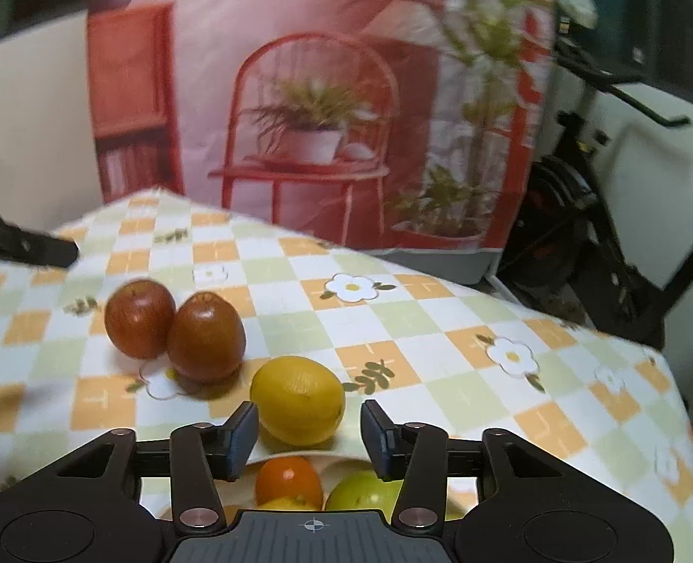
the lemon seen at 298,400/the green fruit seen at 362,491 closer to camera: The green fruit.
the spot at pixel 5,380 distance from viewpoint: 8.5 in.
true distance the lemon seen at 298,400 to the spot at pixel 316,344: 4.5 in.
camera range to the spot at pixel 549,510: 2.0 in.
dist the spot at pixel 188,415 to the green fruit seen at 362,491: 5.5 in.
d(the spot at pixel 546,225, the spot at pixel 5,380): 53.7 in.
